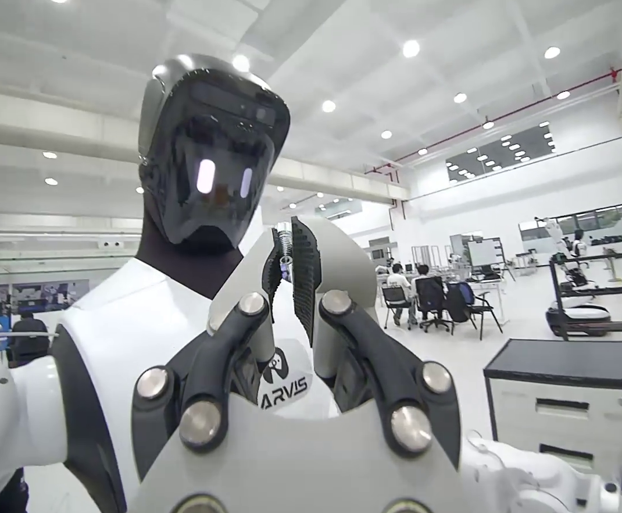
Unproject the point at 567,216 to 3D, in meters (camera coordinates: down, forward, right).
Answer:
(-0.758, 5.131, 4.989)

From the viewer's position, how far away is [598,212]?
15.633 feet

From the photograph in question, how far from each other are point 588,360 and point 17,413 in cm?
114.2

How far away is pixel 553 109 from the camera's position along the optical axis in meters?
5.171

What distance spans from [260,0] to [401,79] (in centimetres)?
263.7

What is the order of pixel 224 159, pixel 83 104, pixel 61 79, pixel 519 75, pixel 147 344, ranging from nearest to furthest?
pixel 147 344, pixel 224 159, pixel 61 79, pixel 83 104, pixel 519 75

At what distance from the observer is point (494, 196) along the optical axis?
20.328 feet

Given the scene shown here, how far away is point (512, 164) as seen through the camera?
5965mm

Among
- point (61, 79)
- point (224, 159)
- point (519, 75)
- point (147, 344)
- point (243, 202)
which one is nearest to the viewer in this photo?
point (147, 344)

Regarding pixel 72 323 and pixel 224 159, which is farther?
pixel 224 159

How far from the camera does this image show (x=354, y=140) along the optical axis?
243.64 inches

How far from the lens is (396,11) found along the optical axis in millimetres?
3301

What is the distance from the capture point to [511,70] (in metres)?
4.468

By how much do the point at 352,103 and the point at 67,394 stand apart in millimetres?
5694

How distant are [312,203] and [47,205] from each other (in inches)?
219.25

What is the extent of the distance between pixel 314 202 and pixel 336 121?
7.203ft

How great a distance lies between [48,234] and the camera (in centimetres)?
524.1

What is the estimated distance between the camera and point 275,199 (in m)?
6.958

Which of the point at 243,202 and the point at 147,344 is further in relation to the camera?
the point at 243,202

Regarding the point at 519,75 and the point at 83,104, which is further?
the point at 519,75

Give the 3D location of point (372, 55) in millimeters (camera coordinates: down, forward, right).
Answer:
(-3047, 3964, 911)

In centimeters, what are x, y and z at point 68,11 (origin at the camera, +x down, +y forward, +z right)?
(-271.0, 265.8, -270.1)

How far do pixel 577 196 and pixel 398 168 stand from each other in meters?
4.047
